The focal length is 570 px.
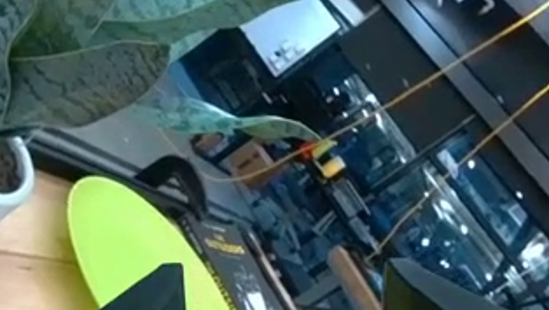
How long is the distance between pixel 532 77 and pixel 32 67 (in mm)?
4667

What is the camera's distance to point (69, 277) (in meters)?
0.41

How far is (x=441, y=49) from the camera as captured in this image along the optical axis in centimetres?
452.7

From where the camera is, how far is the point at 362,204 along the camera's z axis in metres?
4.31

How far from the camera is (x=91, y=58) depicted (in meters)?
0.23

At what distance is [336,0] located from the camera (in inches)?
184.27

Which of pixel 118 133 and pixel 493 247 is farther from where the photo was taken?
pixel 493 247

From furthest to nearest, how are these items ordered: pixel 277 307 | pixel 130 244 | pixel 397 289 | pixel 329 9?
pixel 329 9 > pixel 277 307 > pixel 130 244 > pixel 397 289

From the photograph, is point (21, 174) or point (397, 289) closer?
point (397, 289)

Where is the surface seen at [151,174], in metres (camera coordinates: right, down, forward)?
(-0.160, 0.025, 0.723)

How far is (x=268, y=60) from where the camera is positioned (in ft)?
15.46

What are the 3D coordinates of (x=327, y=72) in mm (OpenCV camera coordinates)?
(414, -649, 4620)

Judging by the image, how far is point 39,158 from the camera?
1.557 feet

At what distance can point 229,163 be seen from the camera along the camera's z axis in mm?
4557

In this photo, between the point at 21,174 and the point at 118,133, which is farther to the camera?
the point at 118,133

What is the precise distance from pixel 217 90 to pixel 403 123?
156.0cm

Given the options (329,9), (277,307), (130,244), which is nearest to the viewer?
(130,244)

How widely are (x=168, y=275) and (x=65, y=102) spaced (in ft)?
0.58

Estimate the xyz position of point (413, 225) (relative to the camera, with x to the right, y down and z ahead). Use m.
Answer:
(1.039, 0.534, 4.344)

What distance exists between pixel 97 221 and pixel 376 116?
4142mm

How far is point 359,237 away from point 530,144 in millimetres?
1442

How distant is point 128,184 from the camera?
2.012ft

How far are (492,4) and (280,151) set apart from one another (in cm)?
196.4
